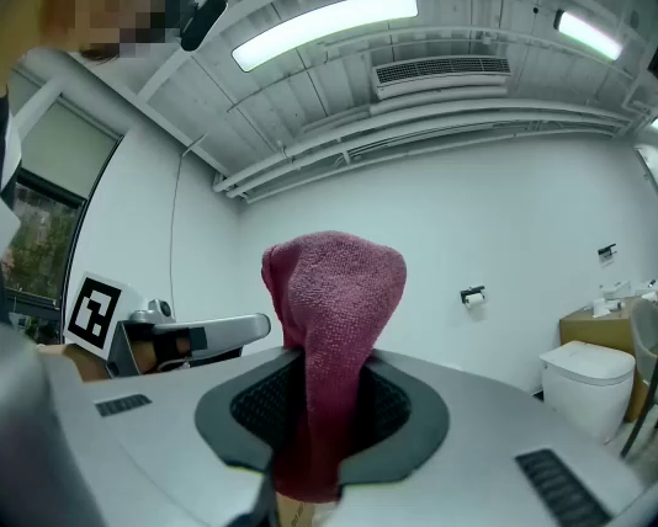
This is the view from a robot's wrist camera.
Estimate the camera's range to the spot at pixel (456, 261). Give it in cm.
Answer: 133 cm
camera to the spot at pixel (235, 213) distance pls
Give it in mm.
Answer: 2148 mm
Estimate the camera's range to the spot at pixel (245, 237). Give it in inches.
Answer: 84 in
